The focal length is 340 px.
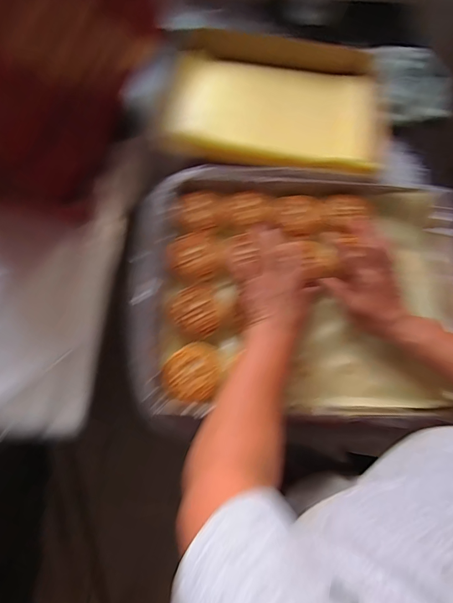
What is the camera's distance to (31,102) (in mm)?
675

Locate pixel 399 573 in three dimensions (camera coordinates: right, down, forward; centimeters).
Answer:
(9.3, 14.7, 20.0)

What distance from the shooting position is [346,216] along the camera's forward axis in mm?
564

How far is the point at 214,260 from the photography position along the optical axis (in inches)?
21.03

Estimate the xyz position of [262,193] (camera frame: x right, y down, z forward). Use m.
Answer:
(0.059, -0.182, 0.570)

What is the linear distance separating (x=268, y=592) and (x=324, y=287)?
15.67 inches

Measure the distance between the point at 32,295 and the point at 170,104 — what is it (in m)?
0.602

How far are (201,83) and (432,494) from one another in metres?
0.906

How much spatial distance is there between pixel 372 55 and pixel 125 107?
59.2 centimetres

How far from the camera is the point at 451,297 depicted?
0.526m

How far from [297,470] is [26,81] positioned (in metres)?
0.914

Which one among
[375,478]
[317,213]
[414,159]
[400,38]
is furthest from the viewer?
[400,38]

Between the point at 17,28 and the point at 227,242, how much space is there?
0.547 m

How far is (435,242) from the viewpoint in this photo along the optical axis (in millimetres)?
570

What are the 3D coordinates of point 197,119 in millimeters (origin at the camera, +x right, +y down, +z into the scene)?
(-77, -485, 888)

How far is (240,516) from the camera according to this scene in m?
0.235

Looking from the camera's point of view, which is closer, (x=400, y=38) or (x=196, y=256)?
(x=196, y=256)

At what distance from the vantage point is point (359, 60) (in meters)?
0.791

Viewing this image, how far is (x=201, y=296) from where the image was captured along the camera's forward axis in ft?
1.682

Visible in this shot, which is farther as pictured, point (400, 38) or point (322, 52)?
point (400, 38)

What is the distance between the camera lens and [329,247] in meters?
0.543

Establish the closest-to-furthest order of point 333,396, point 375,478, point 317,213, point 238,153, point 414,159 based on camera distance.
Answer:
point 375,478 → point 333,396 → point 317,213 → point 238,153 → point 414,159
